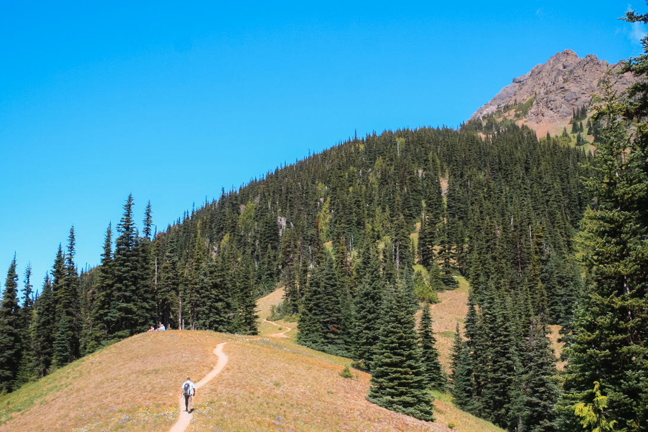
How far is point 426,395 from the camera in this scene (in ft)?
112

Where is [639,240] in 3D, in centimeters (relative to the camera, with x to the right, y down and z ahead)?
(1107, 89, 1445)

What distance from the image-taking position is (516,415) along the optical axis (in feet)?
145

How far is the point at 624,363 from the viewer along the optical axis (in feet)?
44.8

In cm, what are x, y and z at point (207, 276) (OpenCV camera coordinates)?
(-1857, 992, 7336)

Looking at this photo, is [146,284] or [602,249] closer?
[602,249]

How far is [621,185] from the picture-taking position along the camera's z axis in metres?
14.9

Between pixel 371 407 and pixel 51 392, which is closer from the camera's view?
pixel 371 407

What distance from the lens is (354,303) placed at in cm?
5988

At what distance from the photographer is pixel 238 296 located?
7450cm

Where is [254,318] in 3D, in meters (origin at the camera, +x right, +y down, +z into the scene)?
(-10.43, 15.86, 68.74)

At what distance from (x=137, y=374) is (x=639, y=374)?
33.5 metres

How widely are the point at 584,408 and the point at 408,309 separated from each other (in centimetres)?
2379

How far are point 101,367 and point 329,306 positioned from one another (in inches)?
1141

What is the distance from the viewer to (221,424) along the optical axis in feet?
75.7

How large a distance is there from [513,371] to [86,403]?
40685 mm

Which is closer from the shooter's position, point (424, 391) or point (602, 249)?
point (602, 249)

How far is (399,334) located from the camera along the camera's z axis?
34.8 metres

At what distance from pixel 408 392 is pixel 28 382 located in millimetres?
61619

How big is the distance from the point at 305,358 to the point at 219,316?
30156 mm

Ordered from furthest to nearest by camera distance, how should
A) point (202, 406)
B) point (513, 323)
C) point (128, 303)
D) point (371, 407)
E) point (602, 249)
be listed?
point (128, 303) > point (513, 323) > point (371, 407) > point (202, 406) > point (602, 249)

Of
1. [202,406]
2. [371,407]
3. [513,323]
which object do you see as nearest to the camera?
[202,406]

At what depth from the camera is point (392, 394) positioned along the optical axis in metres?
34.3
